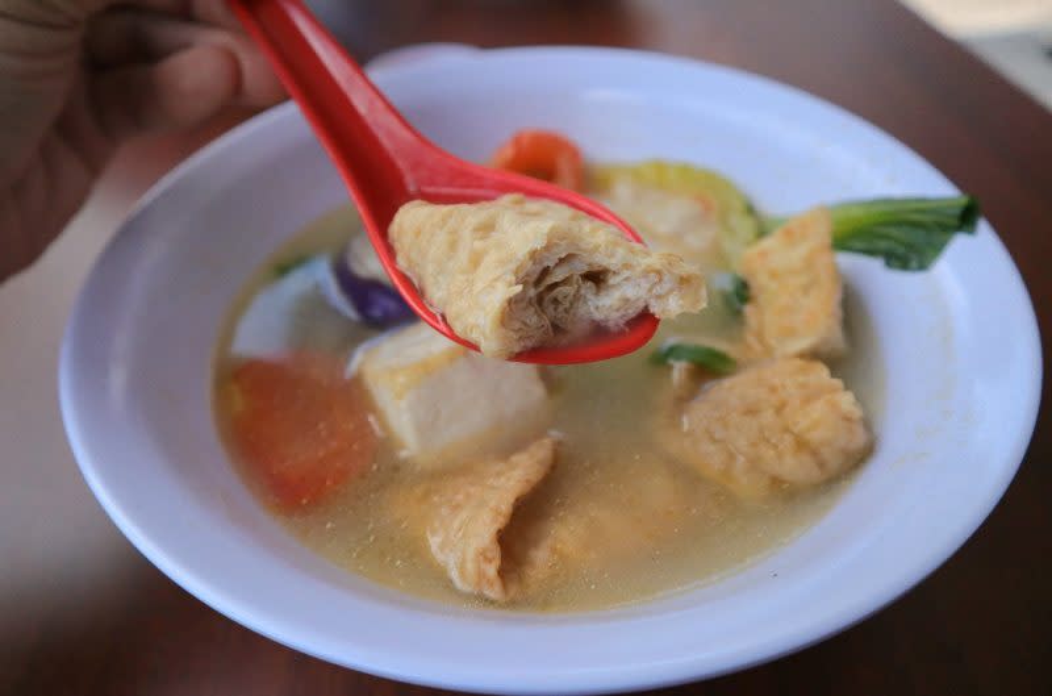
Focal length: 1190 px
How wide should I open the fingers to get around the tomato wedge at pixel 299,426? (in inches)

Around 1.4in, I'd say.

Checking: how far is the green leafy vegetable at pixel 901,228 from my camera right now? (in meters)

Roughly 0.267m.

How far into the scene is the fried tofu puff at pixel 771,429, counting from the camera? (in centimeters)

24.5cm.

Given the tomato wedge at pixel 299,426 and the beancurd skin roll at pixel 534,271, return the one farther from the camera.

Looks like the tomato wedge.

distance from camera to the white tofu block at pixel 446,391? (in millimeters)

The white tofu block at pixel 446,391 sits about 261mm away.

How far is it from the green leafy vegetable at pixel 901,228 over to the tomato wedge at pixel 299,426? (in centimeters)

The distance is about 14.2cm.

